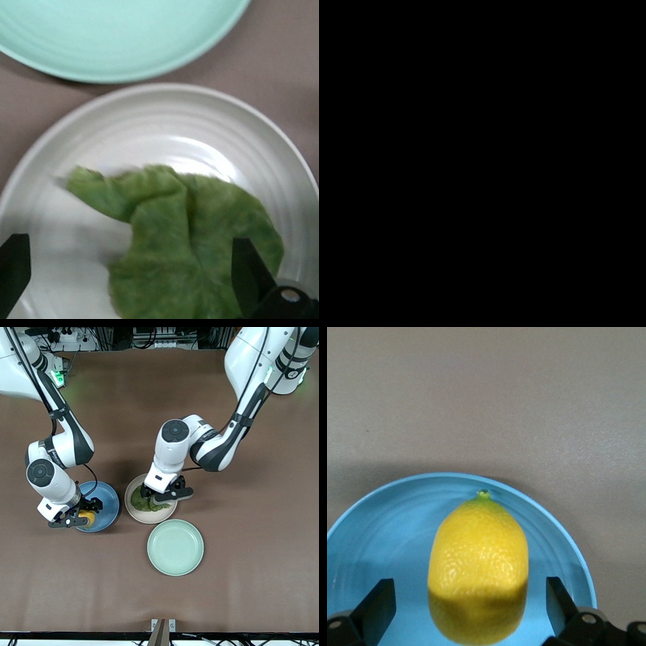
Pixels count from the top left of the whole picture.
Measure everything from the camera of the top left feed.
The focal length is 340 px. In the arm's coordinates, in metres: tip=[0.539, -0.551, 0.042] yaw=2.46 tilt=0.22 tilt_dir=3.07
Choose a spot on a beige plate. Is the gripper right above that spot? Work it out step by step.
Beige plate: pixel (159, 124)
Going straight down, the gripper lands at: (123, 228)
Offset right in the image ≈ 0.023 m
Offset up in the image ≈ 0.062 m
Image right, in the arm's axes = (cos(yaw), sin(yaw)) = (cos(2.46), sin(2.46)) = (-0.777, 0.630)
Image up, in the arm's axes = (-sin(yaw), cos(yaw)) = (-0.630, -0.777)
Move = offset right * image right + offset up * image up = 0.023 * (-0.777, 0.630) + 0.062 * (-0.630, -0.777) = (-0.057, -0.034) m
Goal = tip + move = (0.539, -0.551) + (-0.057, -0.034) = (0.482, -0.585) m
Distance to move = sqrt((-0.057)^2 + (-0.034)^2) = 0.066 m
Lined up (within 0.02 m)? 0.066 >= 0.02, so no
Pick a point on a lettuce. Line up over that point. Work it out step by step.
Lettuce: pixel (178, 248)
Going straight down, the gripper lands at: (123, 228)
Offset right in the image ≈ 0.030 m
Offset up in the image ≈ -0.008 m
Image right, in the arm's axes = (cos(yaw), sin(yaw)) = (cos(2.46), sin(2.46)) = (-0.777, 0.630)
Image up, in the arm's axes = (-sin(yaw), cos(yaw)) = (-0.630, -0.777)
Move = offset right * image right + offset up * image up = 0.030 * (-0.777, 0.630) + (-0.008) * (-0.630, -0.777) = (-0.018, 0.025) m
Goal = tip + move = (0.539, -0.551) + (-0.018, 0.025) = (0.521, -0.526) m
Distance to move = sqrt((-0.018)^2 + 0.025^2) = 0.031 m
Lined up before the move (within 0.02 m)? 0.031 >= 0.02, so no
